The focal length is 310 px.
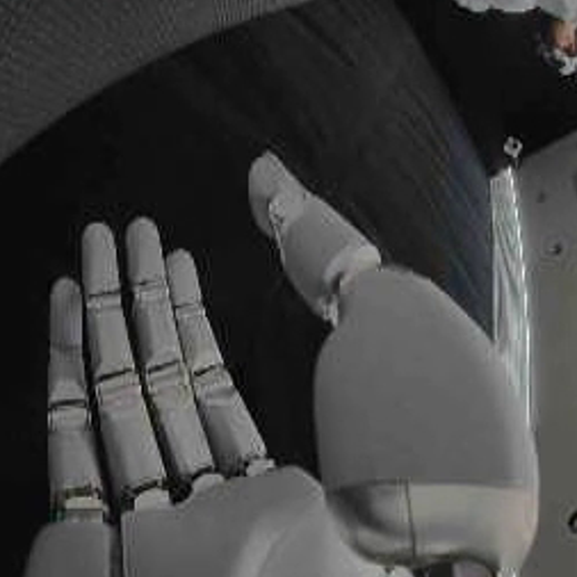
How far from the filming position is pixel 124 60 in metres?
0.27

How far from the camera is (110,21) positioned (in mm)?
207

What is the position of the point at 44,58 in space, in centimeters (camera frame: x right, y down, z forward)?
(-19.1, -14.7, 16.7)

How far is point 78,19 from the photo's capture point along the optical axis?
0.562 ft

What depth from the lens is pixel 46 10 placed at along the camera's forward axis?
13.8 centimetres

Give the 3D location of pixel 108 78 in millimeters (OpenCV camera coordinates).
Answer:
(-196, -186, 270)

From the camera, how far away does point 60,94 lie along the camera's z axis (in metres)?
0.22

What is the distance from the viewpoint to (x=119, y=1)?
195mm

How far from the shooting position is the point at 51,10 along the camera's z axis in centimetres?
14.1

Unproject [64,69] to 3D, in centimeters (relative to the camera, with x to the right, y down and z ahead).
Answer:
(-19.6, -15.7, 19.9)

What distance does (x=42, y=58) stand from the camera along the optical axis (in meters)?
0.17

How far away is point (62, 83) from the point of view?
209mm
